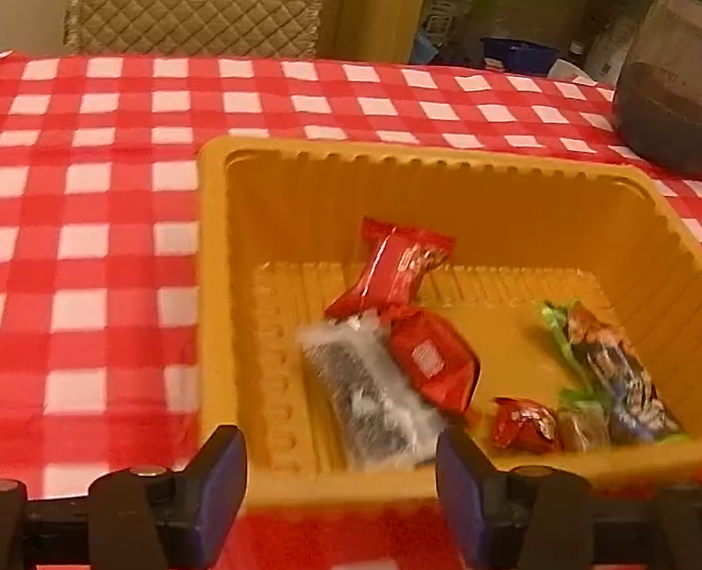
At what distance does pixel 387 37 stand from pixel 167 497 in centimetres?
109.8

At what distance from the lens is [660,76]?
0.515 metres

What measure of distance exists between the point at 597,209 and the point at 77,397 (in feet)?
1.027

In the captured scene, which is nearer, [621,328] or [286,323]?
[286,323]

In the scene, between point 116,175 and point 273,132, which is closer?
point 116,175

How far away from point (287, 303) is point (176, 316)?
2.31 inches

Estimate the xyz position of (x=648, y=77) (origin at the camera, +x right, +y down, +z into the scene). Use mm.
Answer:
(254, -176, 525)

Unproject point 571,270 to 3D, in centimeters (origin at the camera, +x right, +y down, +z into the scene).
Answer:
(14.0, -0.9, 41.8)

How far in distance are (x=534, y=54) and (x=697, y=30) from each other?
2.821 ft

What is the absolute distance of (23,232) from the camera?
357mm

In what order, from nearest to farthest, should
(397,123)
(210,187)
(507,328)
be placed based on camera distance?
(210,187)
(507,328)
(397,123)

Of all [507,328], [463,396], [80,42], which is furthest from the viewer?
[80,42]

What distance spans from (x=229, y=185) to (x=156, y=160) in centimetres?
10.6

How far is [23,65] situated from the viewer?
1.642 feet

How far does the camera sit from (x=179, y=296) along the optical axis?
1.126 ft

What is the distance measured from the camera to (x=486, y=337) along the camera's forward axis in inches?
14.29

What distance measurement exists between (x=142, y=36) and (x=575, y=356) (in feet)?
3.110

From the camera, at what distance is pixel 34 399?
0.914ft

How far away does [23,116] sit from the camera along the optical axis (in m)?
0.445

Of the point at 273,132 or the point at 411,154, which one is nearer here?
the point at 411,154

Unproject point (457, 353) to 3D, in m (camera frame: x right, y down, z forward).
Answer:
(0.046, 0.030, 0.293)

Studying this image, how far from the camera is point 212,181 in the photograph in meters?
0.317

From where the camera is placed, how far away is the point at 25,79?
0.484 m
